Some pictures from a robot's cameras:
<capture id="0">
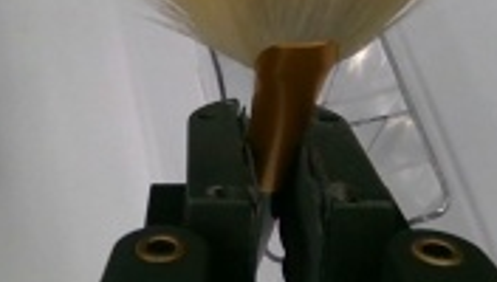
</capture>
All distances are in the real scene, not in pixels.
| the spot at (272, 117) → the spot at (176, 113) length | 9 inches. |
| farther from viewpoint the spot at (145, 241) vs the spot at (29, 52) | The spot at (29, 52). |
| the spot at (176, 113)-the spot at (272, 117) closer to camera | The spot at (272, 117). |
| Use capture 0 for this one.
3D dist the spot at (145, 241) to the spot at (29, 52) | 11 inches. |
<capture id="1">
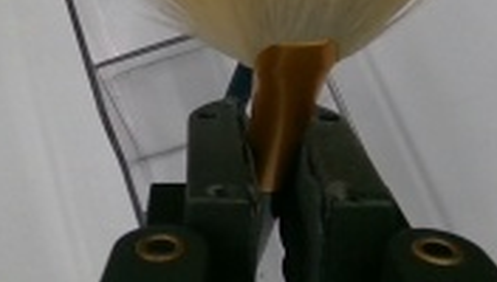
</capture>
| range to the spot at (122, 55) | 11 inches. |
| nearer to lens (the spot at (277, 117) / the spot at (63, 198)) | The spot at (277, 117). |
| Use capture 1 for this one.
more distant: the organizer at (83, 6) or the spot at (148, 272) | The organizer at (83, 6). |
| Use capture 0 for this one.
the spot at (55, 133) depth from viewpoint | 12 inches. |
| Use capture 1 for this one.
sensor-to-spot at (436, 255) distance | 3 inches. |
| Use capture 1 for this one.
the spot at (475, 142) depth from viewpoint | 11 inches. |
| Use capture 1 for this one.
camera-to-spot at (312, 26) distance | 3 inches. |
